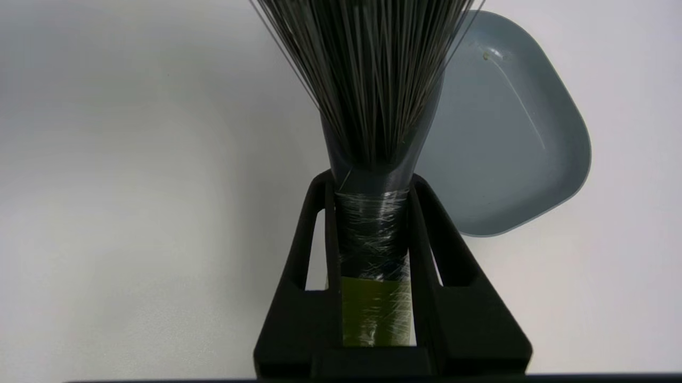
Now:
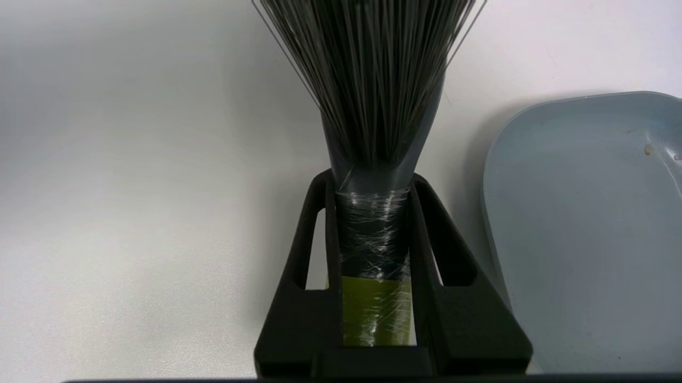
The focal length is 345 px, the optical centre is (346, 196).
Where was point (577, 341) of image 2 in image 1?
[459, 200]
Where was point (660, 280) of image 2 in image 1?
[509, 147]
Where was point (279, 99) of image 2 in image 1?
[187, 61]
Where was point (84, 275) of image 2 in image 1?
[47, 228]
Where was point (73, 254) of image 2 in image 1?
[32, 214]
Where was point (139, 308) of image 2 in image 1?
[105, 245]
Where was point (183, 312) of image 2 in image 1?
[144, 240]
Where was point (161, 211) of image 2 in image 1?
[105, 166]
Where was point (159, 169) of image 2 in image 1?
[94, 133]
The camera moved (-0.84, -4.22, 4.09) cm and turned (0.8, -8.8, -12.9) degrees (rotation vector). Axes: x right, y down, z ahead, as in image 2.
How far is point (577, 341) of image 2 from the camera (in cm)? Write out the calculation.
Match in image 1: (459, 200)
Lens distortion: small
With the camera's turn undone = (459, 200) rotated by (-0.8, 8.8, 12.9) degrees = (516, 238)
Disparity in y = 238 - 341 = -103 px
Pixels from centre = 238 - 196 = 42 px
Depth = (focal length * move down - pixels from centre * move ahead) / disparity = (345 * (-4.22) - 42 * 4.09) / (-103) = (-1455.9 - 171.78) / (-103) = -1627.68 / (-103) = 15.8 cm
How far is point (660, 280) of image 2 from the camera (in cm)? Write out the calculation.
Match in image 1: (509, 147)
Lens distortion: small
With the camera's turn undone = (509, 147) rotated by (-0.8, 8.8, 12.9) degrees = (586, 195)
Disparity in y = 195 - 280 = -85 px
Pixels from centre = 195 - 196 = -1 px
Depth = (focal length * move down - pixels from centre * move ahead) / disparity = (345 * (-4.22) - (-1) * 4.09) / (-85) = (-1455.9 - (-4.09)) / (-85) = -1451.81 / (-85) = 17.1 cm
